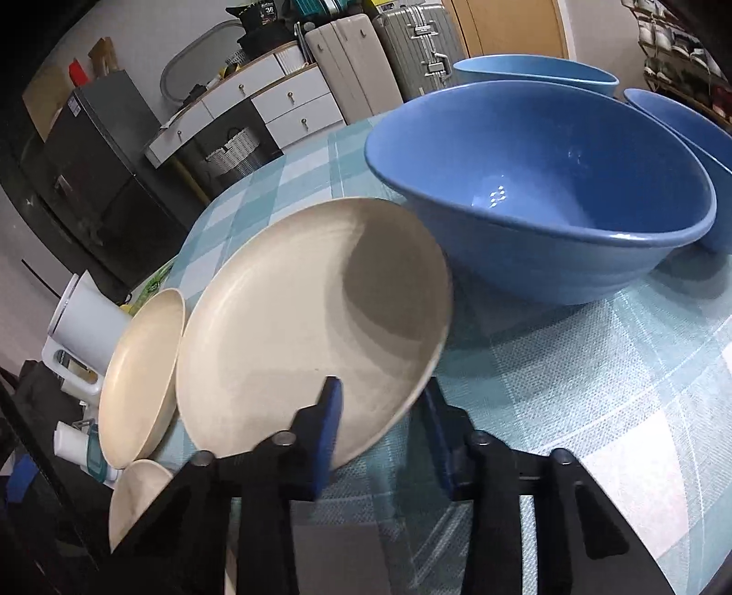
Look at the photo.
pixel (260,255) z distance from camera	21.3 centimetres
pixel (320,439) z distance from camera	7.9 centimetres
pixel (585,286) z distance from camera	7.7 centimetres
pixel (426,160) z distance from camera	13.3 centimetres
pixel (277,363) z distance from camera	16.0 centimetres
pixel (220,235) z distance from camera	31.8 centimetres
